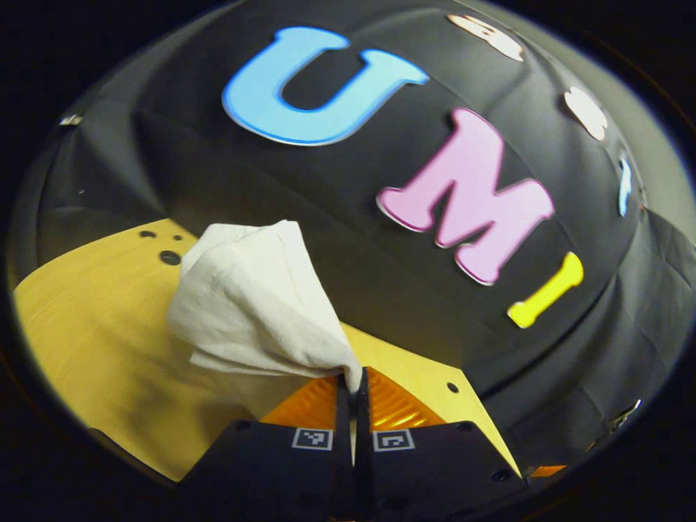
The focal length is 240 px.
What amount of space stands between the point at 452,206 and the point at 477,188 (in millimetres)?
61

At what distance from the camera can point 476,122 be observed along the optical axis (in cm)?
28.1

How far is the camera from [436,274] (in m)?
0.447

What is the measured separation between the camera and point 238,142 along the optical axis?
1.101ft

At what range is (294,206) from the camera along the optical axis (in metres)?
0.397

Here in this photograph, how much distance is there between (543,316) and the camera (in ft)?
1.656

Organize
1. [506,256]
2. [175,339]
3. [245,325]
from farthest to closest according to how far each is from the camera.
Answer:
[506,256] → [175,339] → [245,325]

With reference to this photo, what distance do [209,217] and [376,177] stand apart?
0.362 m

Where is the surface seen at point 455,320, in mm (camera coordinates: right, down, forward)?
(268, 167, 518)

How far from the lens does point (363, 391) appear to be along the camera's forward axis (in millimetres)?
100

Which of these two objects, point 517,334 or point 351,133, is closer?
point 351,133

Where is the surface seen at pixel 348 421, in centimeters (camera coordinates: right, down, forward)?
(-0.1, 7.3, 7.2)

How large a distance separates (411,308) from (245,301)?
1.499ft

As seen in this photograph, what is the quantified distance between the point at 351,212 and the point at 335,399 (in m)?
0.347

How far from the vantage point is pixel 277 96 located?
0.928 ft

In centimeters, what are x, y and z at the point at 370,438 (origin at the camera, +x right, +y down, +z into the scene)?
(0.7, 7.1, 5.9)

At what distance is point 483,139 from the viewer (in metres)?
0.295

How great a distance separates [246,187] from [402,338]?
0.540 meters

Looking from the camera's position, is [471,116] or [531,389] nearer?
[471,116]

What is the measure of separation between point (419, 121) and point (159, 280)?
549 mm

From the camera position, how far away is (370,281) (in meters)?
0.474

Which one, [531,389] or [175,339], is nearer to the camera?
[175,339]

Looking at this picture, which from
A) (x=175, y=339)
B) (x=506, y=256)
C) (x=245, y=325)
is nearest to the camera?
(x=245, y=325)
